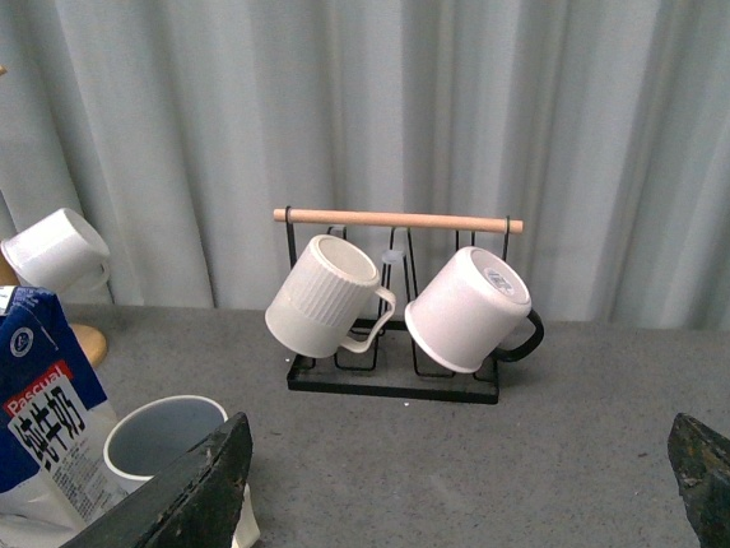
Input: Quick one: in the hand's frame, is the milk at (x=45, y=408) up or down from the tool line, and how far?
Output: 13.2cm down.
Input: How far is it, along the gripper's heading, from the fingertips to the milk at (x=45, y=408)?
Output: 15.6cm.
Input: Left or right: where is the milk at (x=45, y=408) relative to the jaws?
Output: Left.
